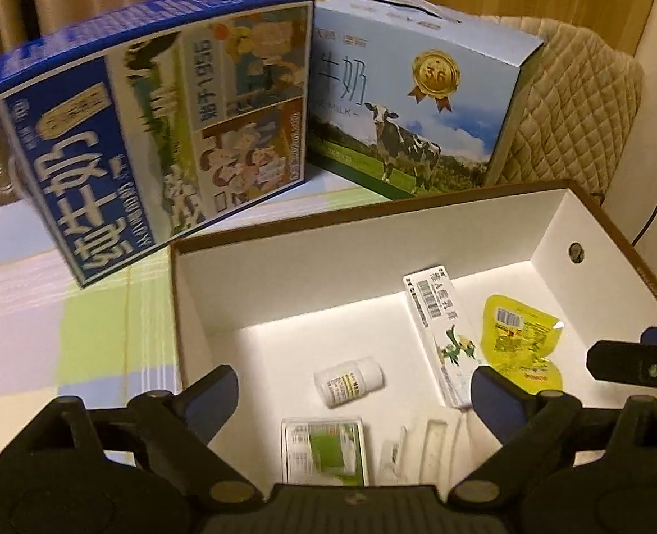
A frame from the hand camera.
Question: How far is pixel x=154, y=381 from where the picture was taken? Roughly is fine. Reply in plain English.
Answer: In this image, the depth of pixel x=154, y=381 is roughly 32 cm.

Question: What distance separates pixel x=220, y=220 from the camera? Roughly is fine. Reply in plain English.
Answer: From the lens, pixel x=220, y=220 is about 44 cm away.

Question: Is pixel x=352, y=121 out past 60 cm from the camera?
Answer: no

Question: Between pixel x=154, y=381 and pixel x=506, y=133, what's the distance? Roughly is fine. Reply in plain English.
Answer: The 3D distance between pixel x=154, y=381 and pixel x=506, y=133 comes to 38 cm.

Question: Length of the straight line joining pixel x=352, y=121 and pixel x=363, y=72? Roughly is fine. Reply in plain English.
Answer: Straight-line distance, pixel x=352, y=121 to pixel x=363, y=72: 6 cm.

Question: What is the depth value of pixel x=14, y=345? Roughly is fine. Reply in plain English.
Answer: The camera is separated from pixel x=14, y=345 by 32 cm.

